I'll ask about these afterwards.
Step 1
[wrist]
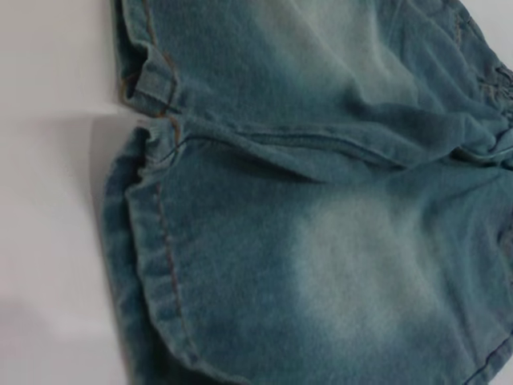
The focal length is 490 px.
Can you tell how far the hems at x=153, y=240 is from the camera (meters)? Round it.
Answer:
0.19
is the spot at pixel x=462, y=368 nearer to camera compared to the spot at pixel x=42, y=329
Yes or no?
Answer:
no
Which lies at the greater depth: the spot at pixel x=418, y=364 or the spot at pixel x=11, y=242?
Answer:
spot at pixel x=418, y=364
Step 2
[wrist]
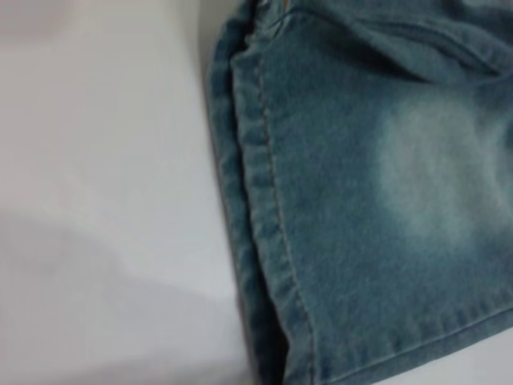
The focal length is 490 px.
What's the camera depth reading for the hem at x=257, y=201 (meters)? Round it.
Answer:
0.20
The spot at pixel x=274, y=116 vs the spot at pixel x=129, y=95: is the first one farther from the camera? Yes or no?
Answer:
yes
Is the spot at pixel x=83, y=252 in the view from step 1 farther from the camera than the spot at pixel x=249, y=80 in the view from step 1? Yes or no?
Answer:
no
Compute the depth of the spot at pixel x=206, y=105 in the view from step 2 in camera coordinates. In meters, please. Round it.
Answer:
0.19
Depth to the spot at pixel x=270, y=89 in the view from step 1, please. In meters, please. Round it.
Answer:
0.27
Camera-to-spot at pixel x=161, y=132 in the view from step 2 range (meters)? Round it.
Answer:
0.18
